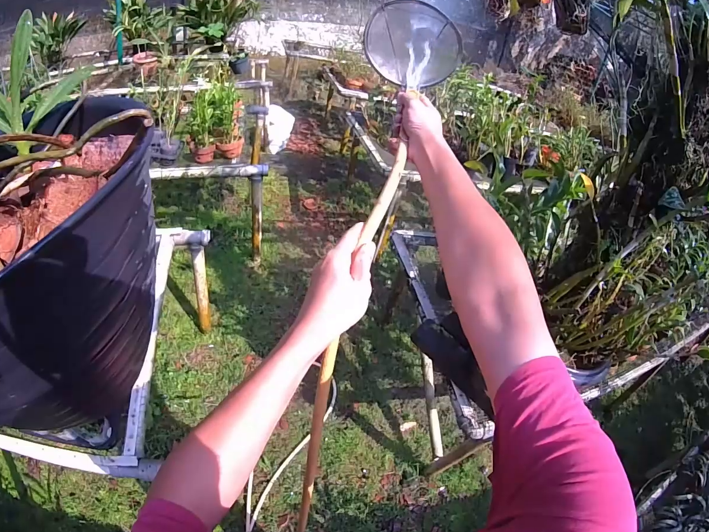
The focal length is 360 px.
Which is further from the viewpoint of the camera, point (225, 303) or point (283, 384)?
point (225, 303)

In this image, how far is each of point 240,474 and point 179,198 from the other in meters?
2.31

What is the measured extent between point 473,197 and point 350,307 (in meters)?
0.20

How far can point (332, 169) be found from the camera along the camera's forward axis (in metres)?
2.83

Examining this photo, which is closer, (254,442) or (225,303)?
(254,442)

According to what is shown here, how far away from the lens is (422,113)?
49.3 centimetres

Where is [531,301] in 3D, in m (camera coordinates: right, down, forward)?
(0.180, 0.036, 0.334)

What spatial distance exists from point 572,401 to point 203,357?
5.346ft

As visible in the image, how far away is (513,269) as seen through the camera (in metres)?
0.35

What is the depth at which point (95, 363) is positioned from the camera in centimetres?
21.8

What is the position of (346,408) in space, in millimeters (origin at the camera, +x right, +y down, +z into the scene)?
(-24, 644, 1556)

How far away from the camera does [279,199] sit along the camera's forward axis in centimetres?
246.0

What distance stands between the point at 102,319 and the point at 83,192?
0.13 meters

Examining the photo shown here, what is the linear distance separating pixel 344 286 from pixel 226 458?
0.21 m

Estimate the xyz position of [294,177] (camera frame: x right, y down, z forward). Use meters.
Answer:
(-0.444, -0.671, 2.656)

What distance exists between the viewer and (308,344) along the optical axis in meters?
0.35

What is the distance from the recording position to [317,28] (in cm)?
395.4

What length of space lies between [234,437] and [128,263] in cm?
20.9

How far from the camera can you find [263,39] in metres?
4.01

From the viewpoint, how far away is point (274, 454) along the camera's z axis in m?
1.33
